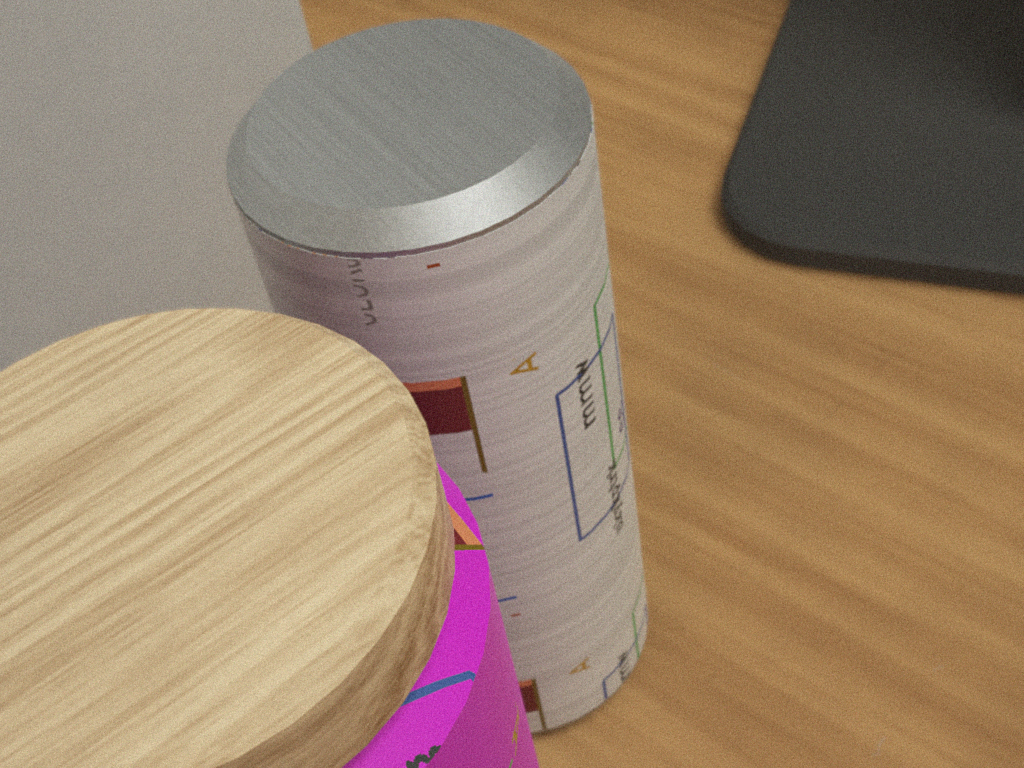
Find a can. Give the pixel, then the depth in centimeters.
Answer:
(473, 306), 18.5 centimeters

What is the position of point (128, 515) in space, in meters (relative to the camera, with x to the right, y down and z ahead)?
(-0.037, 0.013, 0.132)

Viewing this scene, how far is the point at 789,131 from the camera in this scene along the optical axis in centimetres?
37.7

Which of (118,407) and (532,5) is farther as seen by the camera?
(532,5)

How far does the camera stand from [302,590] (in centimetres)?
12.3

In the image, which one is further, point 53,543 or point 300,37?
point 300,37

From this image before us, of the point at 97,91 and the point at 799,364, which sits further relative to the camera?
the point at 799,364

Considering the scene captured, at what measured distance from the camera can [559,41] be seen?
441 millimetres

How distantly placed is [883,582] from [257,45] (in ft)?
0.589

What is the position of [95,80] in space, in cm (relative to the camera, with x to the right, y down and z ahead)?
(-8.7, -6.4, 28.6)

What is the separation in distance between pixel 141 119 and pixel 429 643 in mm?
199

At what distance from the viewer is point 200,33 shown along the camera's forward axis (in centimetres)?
29.4

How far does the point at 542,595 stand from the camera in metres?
0.235

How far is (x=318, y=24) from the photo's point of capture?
469 millimetres

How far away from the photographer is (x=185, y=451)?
13.7cm

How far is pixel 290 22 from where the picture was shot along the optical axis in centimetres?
30.6

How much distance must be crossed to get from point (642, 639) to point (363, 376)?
149 mm

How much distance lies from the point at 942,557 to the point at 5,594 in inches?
8.32
